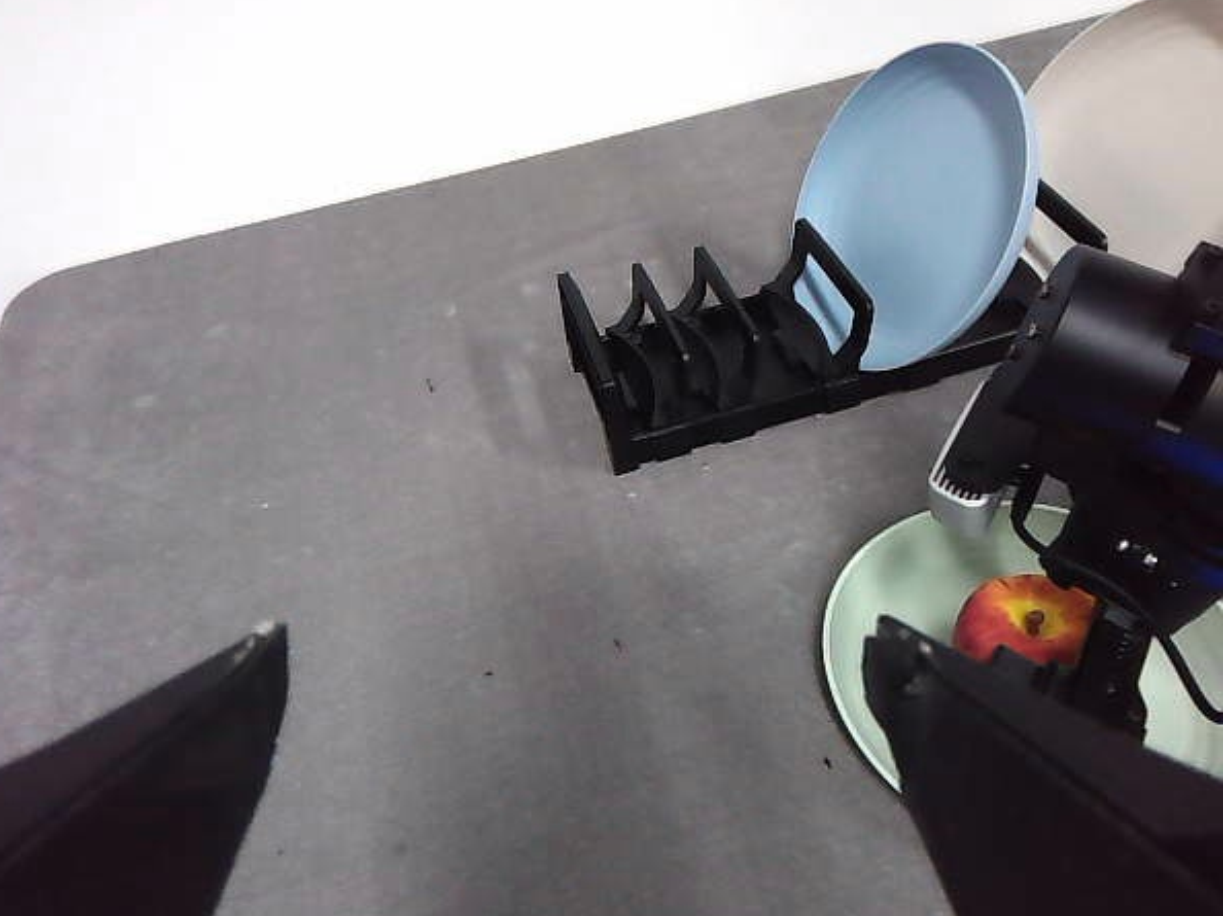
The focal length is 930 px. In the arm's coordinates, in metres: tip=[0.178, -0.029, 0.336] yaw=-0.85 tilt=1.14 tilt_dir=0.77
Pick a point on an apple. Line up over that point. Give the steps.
Apple: at (1032, 616)
Where the gripper would land: below the picture
Offset right in the picture ≈ 0.187 m
Offset up in the picture ≈ 0.191 m
Picture right, in the arm's axes = (cos(yaw), sin(yaw)) = (cos(-0.85), sin(-0.85)) = (0.660, -0.751)
Picture up, in the arm's axes = (-sin(yaw), cos(yaw)) = (0.751, 0.660)
Move = offset right * picture right + offset up * picture up = 0.187 * (0.660, -0.751) + 0.191 * (0.751, 0.660) = (0.267, -0.014) m
Target = tip + move = (0.178, -0.029) + (0.267, -0.014) = (0.445, -0.043) m
Distance to move = sqrt(0.267^2 + (-0.014)^2) = 0.267 m
Lined up before moving (within 0.02 m)? 0.267 >= 0.02, so no
